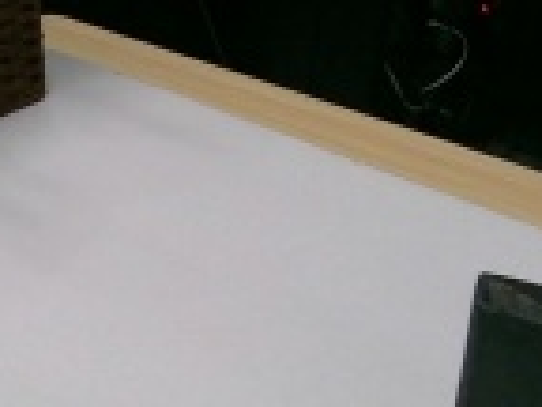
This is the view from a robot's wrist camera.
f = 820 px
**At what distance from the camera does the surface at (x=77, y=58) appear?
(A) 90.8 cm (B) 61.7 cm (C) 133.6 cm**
B

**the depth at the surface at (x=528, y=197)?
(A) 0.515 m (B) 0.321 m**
A

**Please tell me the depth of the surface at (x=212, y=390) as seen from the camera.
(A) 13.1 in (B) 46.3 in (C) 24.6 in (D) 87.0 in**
A

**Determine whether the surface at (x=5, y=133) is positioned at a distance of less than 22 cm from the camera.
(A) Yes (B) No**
B

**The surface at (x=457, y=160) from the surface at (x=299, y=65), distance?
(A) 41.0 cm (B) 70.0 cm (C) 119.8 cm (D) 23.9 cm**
C

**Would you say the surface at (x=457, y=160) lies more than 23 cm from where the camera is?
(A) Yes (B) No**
A

